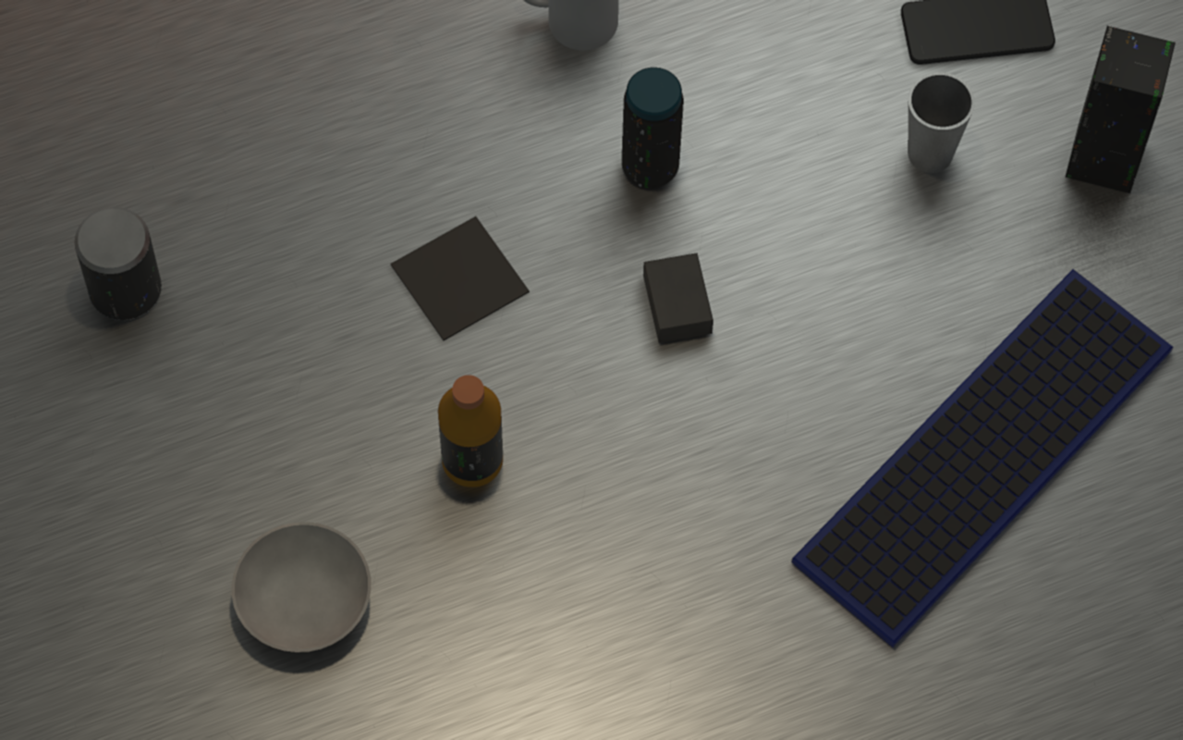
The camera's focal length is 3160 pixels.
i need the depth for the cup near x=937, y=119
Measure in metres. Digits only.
3.26
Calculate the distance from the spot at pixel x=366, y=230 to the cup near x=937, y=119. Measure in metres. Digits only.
0.60
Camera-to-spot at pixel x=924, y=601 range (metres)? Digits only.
3.05
